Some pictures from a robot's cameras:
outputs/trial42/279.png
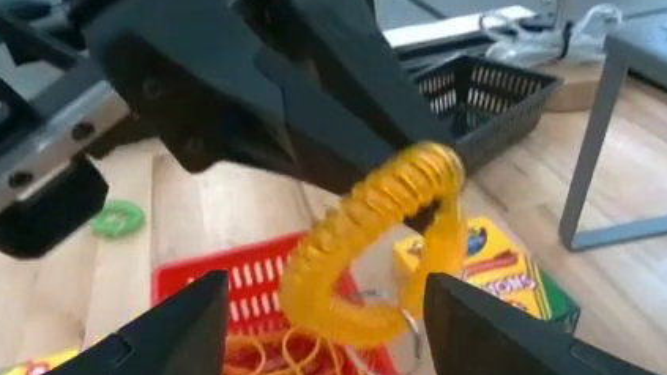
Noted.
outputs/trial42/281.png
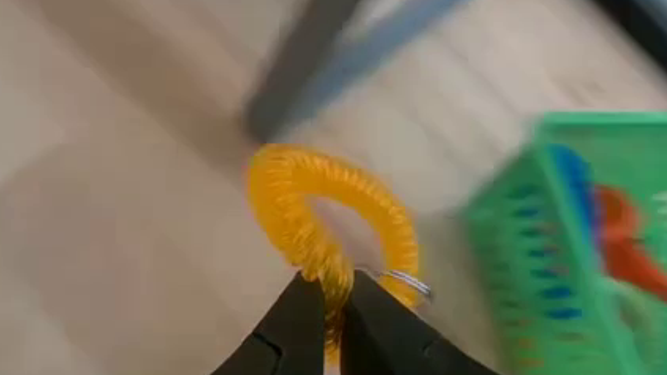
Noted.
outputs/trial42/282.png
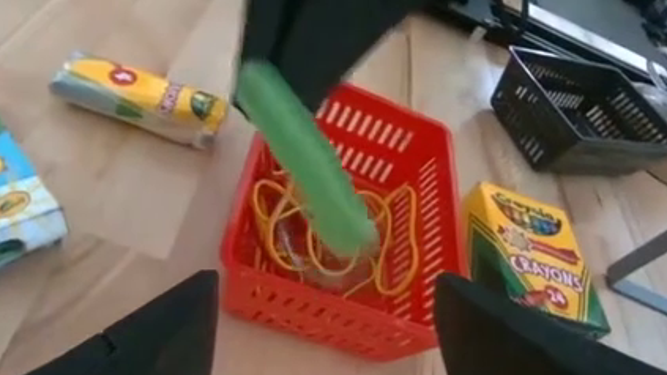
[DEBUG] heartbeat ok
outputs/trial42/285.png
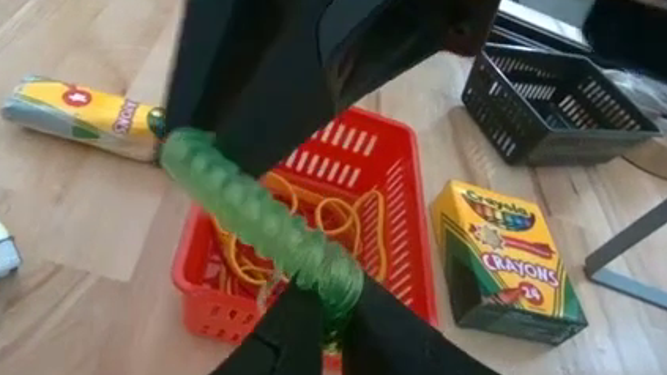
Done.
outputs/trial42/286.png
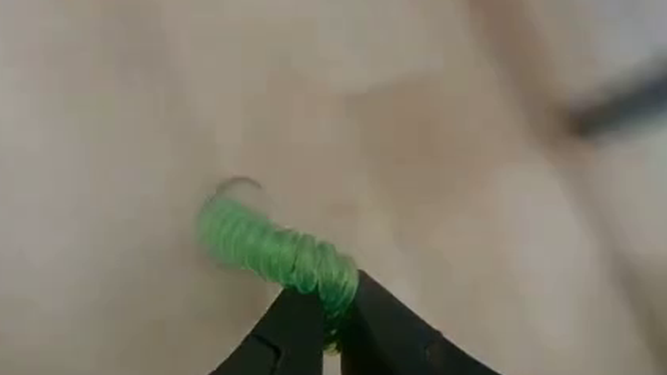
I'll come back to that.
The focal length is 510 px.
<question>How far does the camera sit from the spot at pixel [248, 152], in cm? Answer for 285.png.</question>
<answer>10.5 cm</answer>
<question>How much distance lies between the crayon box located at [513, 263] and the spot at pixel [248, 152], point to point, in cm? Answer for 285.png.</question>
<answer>25.5 cm</answer>
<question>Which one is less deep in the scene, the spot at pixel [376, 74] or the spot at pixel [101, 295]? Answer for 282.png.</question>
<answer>the spot at pixel [101, 295]</answer>
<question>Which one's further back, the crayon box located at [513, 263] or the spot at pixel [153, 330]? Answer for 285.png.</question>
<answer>the crayon box located at [513, 263]</answer>
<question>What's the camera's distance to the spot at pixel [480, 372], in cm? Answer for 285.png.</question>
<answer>6.6 cm</answer>
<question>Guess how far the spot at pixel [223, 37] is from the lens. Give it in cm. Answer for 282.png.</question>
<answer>39.2 cm</answer>
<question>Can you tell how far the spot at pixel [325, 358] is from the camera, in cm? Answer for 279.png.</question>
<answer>30.5 cm</answer>
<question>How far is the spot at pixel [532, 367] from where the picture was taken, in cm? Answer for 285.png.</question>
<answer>30.5 cm</answer>
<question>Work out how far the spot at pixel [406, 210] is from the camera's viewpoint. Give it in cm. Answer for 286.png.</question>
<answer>17.0 cm</answer>
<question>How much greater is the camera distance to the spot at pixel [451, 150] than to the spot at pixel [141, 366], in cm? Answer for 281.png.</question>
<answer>9.2 cm</answer>
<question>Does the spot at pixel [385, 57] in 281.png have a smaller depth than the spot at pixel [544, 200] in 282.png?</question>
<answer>yes</answer>
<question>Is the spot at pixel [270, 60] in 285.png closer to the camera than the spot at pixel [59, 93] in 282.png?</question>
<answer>yes</answer>
